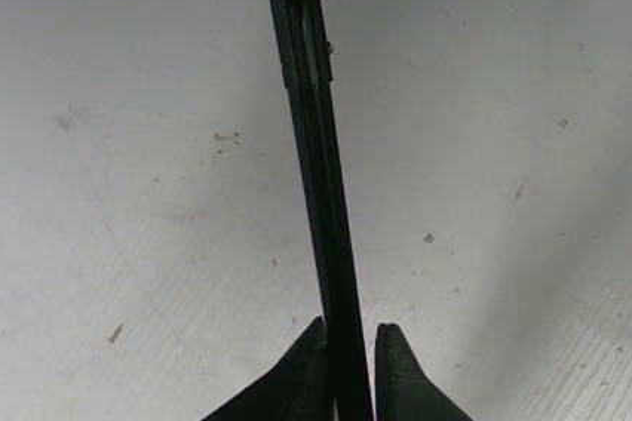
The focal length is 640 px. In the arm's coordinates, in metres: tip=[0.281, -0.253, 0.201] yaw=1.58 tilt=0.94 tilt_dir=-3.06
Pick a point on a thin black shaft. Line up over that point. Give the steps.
Thin black shaft: pixel (341, 337)
Spot straight below the gripper: (415, 312)
Gap right in the image ≈ 0.000 m
Gap up in the image ≈ 0.001 m
Image right, in the arm's axes = (cos(yaw), sin(yaw)) = (cos(1.58), sin(1.58)) = (-0.009, 1.000)
Image up, in the arm's axes = (-sin(yaw), cos(yaw)) = (-1.000, -0.009)
Move = gap right · image right + gap up · image up = 0.000 · (-0.009, 1.000) + 0.001 · (-1.000, -0.009) = (-0.001, 0.000) m
Goal = tip + move = (0.281, -0.253) + (-0.001, 0.000) = (0.280, -0.253) m
Length of the move = √((-0.001)² + 0.000²) = 0.001 m
Lined up before the move (within 0.02 m)? 0.001 < 0.02, so yes
